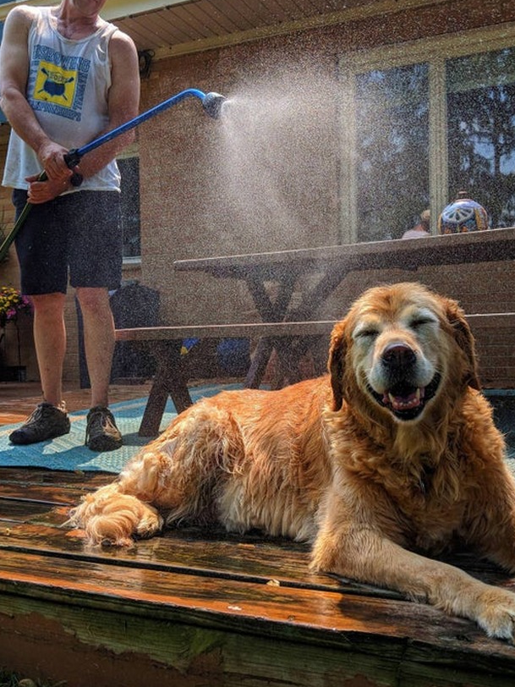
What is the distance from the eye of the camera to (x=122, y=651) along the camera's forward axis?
1.55 metres

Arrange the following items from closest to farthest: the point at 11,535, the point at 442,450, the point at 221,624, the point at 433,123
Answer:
1. the point at 221,624
2. the point at 442,450
3. the point at 11,535
4. the point at 433,123

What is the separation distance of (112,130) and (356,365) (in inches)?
85.6

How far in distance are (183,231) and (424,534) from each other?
19.6 ft

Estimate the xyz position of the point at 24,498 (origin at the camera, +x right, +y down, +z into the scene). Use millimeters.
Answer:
(-877, 585, 2612)

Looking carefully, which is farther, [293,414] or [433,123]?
[433,123]

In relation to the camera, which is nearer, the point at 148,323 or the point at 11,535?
the point at 11,535

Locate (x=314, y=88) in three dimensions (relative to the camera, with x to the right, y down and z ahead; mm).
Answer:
(557, -2506, 6730)

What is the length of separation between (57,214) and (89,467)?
128cm

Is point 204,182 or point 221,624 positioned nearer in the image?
point 221,624

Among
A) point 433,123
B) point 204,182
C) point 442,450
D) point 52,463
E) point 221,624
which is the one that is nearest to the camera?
point 221,624

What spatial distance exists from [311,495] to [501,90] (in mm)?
5086

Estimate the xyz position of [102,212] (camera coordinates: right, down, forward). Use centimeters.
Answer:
(-78, -66, 347)

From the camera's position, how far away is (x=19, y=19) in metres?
3.42

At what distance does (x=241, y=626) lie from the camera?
1395mm

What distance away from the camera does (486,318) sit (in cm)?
293

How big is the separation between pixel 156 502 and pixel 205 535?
25 centimetres

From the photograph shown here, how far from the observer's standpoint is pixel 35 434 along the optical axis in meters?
3.68

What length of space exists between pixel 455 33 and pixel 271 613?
5.88m

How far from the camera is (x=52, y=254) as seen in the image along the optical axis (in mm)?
3490

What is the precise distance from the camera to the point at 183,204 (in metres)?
7.36

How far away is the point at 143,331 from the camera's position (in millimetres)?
3707

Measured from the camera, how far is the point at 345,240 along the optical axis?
6588mm
